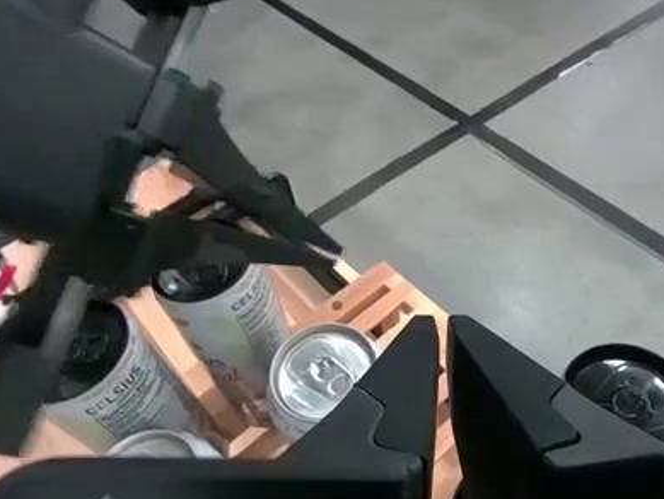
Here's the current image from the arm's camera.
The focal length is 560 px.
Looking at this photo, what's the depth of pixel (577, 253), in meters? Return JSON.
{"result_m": 1.64}
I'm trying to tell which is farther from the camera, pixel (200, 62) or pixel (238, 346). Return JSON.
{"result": "pixel (200, 62)"}
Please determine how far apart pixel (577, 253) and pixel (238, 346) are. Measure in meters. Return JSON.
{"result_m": 1.56}
